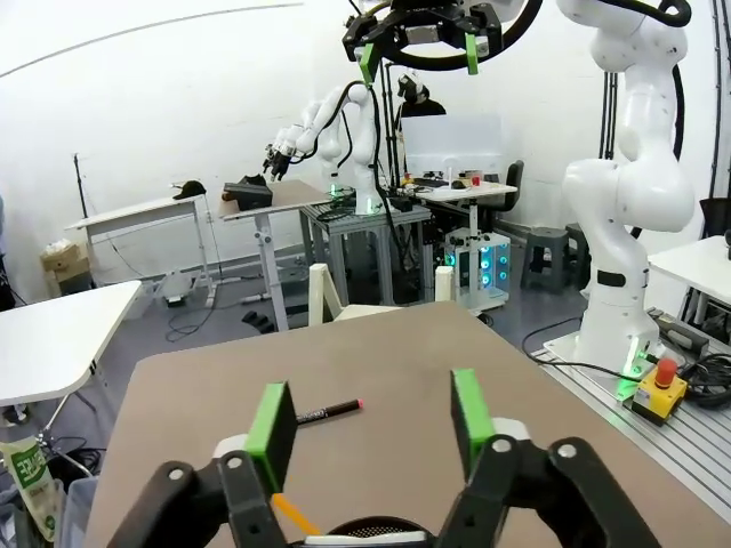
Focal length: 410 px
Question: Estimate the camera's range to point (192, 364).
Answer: 2.1 feet.

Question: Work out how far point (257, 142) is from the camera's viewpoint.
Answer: 12.6 feet.

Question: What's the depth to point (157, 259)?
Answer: 12.1 feet.

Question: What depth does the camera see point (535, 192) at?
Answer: 12.2 feet.

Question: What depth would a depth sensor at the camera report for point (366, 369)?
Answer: 1.9 feet.

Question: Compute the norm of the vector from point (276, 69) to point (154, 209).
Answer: 6.0 feet.

